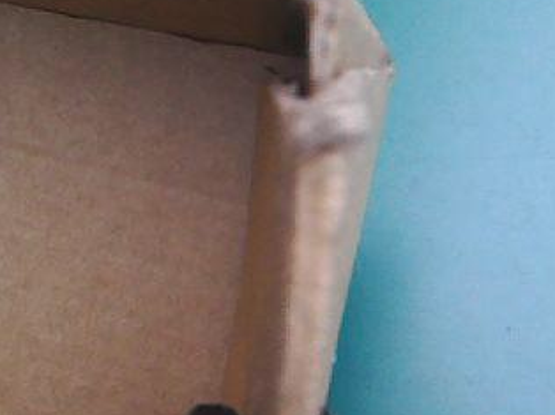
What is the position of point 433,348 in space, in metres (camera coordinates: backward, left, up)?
(-0.209, -0.037, -0.034)

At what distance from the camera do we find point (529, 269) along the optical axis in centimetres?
21.0

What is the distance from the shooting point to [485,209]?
21.6cm

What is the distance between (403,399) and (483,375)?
1.9 cm

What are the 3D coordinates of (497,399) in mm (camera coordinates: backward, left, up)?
(-204, -51, -45)

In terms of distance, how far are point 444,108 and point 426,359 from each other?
2.50 inches

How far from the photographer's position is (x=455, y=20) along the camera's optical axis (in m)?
0.230

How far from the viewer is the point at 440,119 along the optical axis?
224mm

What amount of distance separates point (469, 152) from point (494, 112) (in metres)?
0.012

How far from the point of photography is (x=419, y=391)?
0.207m

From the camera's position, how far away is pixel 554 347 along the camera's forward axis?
205mm

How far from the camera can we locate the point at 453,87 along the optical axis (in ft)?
0.739

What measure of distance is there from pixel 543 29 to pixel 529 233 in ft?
0.175

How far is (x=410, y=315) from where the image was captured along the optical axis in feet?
0.696

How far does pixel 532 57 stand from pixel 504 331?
0.229 feet

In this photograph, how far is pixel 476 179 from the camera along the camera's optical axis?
0.715ft

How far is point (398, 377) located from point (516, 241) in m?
0.043

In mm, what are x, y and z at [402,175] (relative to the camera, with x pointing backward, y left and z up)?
(-221, -31, 8)
